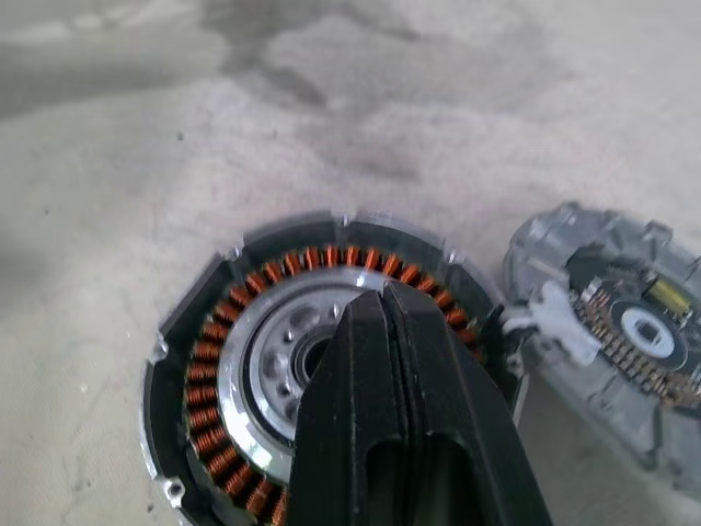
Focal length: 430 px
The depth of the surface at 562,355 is 100 millimetres.
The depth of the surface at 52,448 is 112 millimetres.
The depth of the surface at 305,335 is 109 millimetres.
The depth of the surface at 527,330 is 102 millimetres.
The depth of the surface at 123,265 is 145 millimetres.
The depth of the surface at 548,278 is 113 millimetres.
